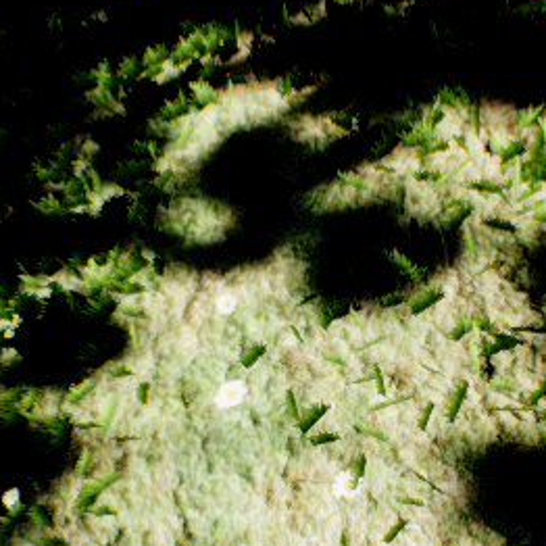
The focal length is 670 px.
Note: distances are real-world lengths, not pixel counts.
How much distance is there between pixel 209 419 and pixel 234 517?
297 mm

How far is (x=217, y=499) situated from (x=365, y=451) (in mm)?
418

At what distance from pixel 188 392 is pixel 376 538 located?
0.70m

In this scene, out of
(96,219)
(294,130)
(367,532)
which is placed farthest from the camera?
(96,219)

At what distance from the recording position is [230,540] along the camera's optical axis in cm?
165

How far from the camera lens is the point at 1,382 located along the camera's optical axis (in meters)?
2.18

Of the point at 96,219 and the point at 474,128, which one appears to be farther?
the point at 96,219

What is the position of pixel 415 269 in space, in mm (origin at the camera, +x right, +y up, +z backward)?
(406, 1, -1868)

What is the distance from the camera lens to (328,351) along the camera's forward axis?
5.70 ft

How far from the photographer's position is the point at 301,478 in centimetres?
167

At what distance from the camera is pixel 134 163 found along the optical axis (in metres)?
2.49

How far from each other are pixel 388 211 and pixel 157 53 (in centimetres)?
130

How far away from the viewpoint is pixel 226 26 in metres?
2.70

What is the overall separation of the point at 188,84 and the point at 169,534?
1.67m

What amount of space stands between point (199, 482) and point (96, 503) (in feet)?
1.04

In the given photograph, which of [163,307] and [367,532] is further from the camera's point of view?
[163,307]

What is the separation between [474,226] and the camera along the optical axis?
73.9 inches

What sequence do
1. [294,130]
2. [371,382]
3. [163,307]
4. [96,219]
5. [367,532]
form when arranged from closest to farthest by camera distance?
[367,532] < [371,382] < [163,307] < [294,130] < [96,219]

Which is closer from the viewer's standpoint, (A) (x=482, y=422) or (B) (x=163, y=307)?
(A) (x=482, y=422)

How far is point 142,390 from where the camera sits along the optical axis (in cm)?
196

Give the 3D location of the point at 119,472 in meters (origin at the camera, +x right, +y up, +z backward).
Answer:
(-0.42, -0.55, -1.82)

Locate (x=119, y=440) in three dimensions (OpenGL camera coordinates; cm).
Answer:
(-44, -49, -191)

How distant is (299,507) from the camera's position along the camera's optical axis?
1.63 meters
